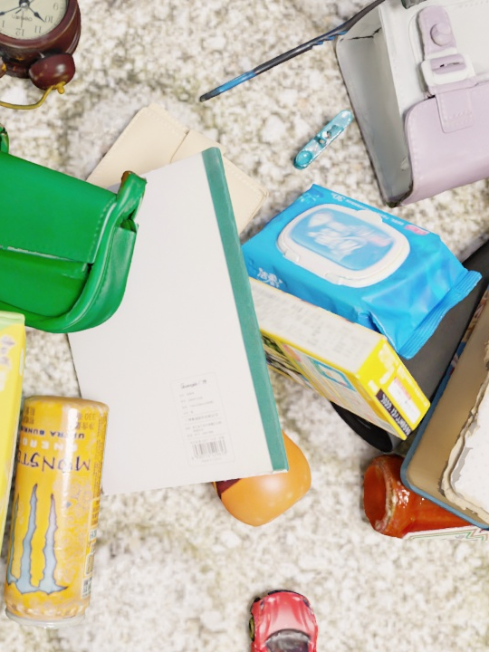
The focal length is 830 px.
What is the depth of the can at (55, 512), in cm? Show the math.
Opposite edges: (66, 397), (44, 626)
Actual size ≈ 15.4 cm
Size in pixels = √((66 - 44)² + (626 - 397)²) = 230 px
Distance = focal length · actual size / size in pixels = 830 · 15.4 / 230 = 55.6 cm
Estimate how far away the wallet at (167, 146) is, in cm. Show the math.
Opposite edges: (116, 137), (250, 223)
Actual size ≈ 11.7 cm
Size in pixels = √((250 - 116)² + (223 - 137)²) = 159 px
Distance = focal length · actual size / size in pixels = 830 · 11.7 / 159 = 61.1 cm
